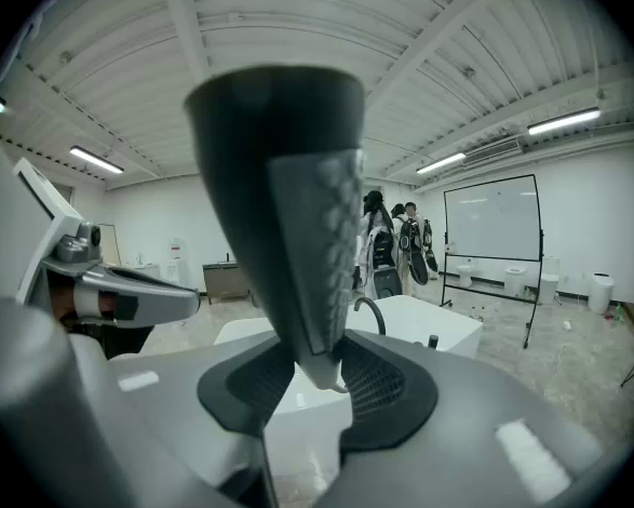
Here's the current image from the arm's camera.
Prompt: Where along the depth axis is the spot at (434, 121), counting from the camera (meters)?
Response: 1.66 metres

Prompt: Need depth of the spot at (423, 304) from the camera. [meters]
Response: 1.07 metres

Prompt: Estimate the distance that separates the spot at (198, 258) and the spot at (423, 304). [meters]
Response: 3.71 metres

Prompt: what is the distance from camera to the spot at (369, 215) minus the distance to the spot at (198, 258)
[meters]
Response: -1.34 metres

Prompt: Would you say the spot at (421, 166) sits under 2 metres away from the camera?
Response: No

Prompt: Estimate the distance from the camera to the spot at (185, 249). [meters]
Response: 2.80 metres

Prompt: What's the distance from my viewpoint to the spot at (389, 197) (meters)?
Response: 3.90 metres

